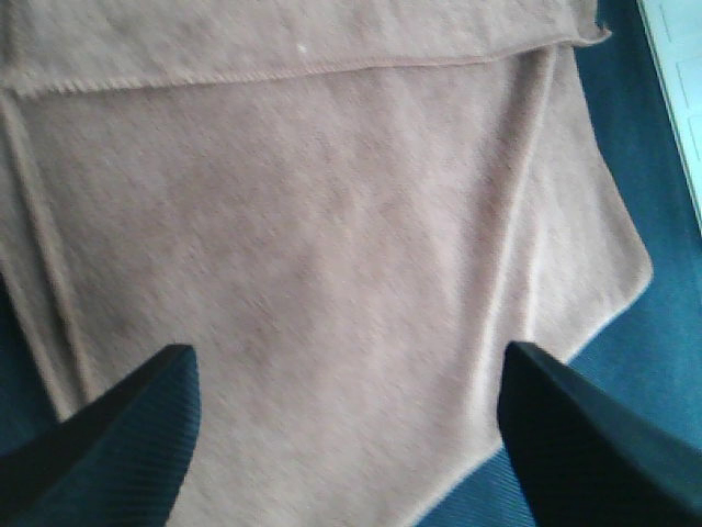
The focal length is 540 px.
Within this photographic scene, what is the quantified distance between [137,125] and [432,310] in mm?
136

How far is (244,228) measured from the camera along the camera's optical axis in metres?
0.171

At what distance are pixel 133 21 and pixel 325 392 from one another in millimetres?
129

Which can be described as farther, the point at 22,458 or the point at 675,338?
the point at 675,338

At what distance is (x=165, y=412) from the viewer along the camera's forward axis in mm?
99

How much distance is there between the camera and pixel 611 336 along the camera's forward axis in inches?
13.54

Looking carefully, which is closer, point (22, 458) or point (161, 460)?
point (22, 458)

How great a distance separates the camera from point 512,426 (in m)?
0.113

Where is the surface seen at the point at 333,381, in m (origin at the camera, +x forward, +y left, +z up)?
(0.189, 0.005, -0.050)

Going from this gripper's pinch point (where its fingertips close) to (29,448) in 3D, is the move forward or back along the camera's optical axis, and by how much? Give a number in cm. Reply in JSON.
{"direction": "back", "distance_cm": 4.4}

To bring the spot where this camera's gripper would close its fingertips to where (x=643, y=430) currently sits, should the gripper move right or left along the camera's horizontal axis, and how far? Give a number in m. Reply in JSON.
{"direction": "right", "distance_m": 0.044}

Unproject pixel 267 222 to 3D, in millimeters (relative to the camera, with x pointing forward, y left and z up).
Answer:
(177, 27, 6)

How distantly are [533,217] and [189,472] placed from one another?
0.698 feet

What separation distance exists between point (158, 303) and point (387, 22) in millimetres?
148

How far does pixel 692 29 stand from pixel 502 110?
0.282m

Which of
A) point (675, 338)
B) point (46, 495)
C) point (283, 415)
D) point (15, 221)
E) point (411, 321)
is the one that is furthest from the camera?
point (675, 338)

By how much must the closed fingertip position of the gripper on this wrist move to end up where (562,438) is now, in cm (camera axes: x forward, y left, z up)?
(-2.8, -3.6, -0.2)

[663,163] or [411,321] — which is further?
[663,163]

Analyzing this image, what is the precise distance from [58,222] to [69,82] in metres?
0.036

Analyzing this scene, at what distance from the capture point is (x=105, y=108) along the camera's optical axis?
5.75 inches

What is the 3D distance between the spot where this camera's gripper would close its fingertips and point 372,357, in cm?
8.3

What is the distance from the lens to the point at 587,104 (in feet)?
1.173

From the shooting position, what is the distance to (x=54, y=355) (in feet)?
0.438

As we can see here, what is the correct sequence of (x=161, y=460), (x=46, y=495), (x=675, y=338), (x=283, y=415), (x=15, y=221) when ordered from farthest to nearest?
(x=675, y=338) → (x=283, y=415) → (x=15, y=221) → (x=161, y=460) → (x=46, y=495)

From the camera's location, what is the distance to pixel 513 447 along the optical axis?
11.3cm

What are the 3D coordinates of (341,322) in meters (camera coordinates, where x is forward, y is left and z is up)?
(0.194, 0.003, -0.030)

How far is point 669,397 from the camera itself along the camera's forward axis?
40.4cm
